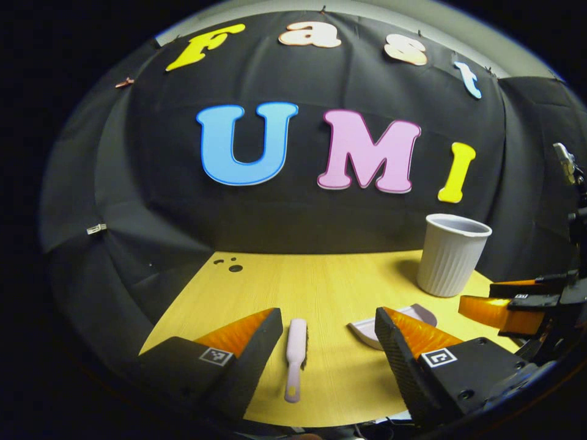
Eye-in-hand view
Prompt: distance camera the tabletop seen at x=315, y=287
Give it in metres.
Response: 0.568

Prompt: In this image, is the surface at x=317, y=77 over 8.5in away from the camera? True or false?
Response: True

